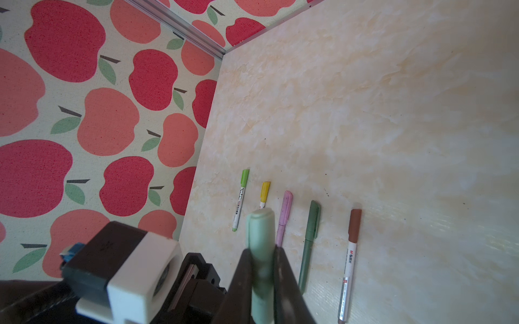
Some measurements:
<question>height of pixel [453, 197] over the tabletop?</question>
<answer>Its height is 0 mm.</answer>
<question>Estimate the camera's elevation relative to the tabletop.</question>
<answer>It's 280 mm up.</answer>
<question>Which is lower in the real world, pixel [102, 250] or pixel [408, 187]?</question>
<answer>It's pixel [408, 187].</answer>
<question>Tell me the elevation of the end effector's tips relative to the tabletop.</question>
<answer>I'd estimate 208 mm.</answer>
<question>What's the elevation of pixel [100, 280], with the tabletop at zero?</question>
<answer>It's 266 mm up.</answer>
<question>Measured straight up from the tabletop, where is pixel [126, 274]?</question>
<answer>It's 257 mm up.</answer>
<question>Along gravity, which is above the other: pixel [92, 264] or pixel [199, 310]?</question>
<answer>Pixel [92, 264] is higher.</answer>
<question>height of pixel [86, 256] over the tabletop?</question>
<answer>Its height is 273 mm.</answer>
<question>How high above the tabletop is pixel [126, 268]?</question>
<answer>Its height is 257 mm.</answer>
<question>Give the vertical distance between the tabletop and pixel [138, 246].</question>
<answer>Its height is 252 mm.</answer>
